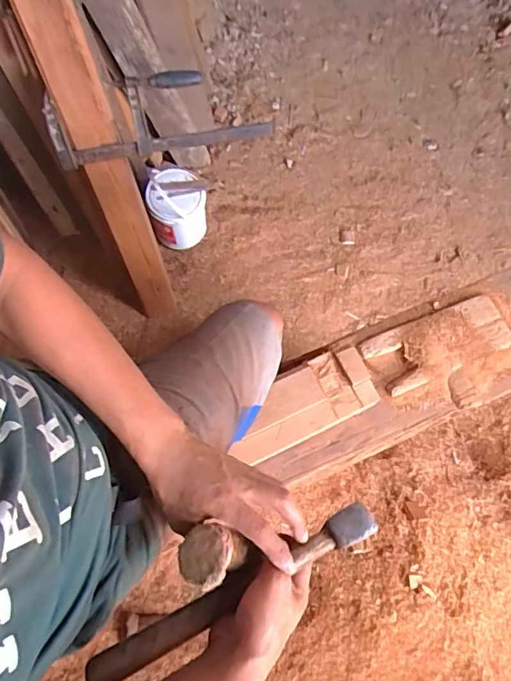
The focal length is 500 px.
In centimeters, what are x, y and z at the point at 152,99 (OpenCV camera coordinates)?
(-32.0, -74.7, 153.4)

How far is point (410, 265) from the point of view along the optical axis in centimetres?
165.8

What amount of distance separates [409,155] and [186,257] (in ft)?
3.111

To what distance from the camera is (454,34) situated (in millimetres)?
2116

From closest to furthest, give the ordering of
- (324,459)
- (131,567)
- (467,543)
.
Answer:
(131,567) → (324,459) → (467,543)

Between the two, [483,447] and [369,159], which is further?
[369,159]

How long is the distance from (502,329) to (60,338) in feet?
2.420

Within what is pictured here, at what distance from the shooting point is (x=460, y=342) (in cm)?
85.0

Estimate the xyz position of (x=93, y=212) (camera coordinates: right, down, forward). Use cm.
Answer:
(-44.7, -35.5, 136.8)

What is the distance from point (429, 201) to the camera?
5.777ft

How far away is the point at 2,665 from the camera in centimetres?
24.9

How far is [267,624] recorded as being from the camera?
43.2 cm

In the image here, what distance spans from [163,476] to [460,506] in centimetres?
94.0

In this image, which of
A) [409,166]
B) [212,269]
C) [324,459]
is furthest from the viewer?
[409,166]

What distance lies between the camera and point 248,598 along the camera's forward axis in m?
0.448

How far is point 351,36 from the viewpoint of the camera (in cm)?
208.4

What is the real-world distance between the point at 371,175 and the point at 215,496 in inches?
64.31

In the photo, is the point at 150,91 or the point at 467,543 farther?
the point at 150,91

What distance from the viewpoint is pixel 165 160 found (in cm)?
176.6

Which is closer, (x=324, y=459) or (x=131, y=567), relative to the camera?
(x=131, y=567)

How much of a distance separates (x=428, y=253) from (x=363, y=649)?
4.209 feet

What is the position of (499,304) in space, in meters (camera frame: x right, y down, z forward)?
(0.442, -0.065, 0.895)

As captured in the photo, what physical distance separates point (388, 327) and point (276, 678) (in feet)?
1.952
